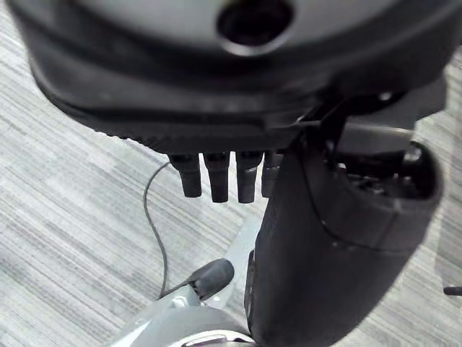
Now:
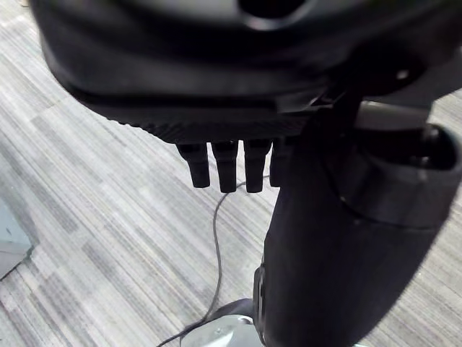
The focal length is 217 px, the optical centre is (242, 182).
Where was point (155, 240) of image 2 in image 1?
[71, 232]
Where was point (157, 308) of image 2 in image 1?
[80, 302]
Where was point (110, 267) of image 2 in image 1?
[19, 269]
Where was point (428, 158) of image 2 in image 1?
on the gripper
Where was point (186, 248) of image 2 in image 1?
[108, 235]
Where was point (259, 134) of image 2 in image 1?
on the gripper
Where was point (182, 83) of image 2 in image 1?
moved
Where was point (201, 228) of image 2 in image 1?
[125, 213]
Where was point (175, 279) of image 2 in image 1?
[98, 270]
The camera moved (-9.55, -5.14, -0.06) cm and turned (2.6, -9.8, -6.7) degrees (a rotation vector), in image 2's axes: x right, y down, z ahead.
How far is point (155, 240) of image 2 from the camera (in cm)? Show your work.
Same point in image 1: (71, 232)
Lens distortion: small
With the camera's turn undone = (71, 232) rotated by (-2.6, 9.8, 6.7) degrees = (119, 220)
Parallax in x = 119 - 155 = -36 px
Pixels from centre = 119 - 242 = -123 px
Depth = (focal length × move right - pixels from centre × move ahead) / parallax = (217 × (-9.55) - (-123) × (-0.06)) / (-36) = (-2072.35 - 7.38) / (-36) = -2079.73 / (-36) = 57.8 cm
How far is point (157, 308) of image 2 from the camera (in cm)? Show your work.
Same point in image 1: (80, 302)
Lens distortion: small
With the camera's turn undone = (80, 302) rotated by (-2.6, 9.8, 6.7) degrees = (117, 285)
Parallax in x = 117 - 157 = -40 px
Pixels from centre = 117 - 242 = -125 px
Depth = (focal length × move right - pixels from centre × move ahead) / parallax = (217 × (-9.55) - (-125) × (-0.06)) / (-40) = (-2072.35 - 7.5) / (-40) = -2079.85 / (-40) = 52.0 cm
